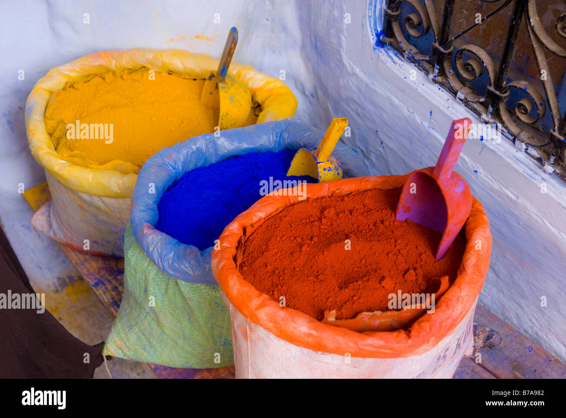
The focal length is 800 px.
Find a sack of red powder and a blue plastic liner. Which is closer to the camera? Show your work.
Sack of red powder: at (338, 345), depth ≈ 89.7 cm
Blue plastic liner: at (205, 156), depth ≈ 130.6 cm
Comparison: 89.7 < 130.6
Closer: sack of red powder
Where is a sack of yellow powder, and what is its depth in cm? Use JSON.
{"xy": [125, 133], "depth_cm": 142.5}
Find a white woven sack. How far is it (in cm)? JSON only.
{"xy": [328, 365], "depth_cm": 93.9}
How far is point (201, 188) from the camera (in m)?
1.250
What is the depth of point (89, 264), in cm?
147.5
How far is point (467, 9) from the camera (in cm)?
119.3
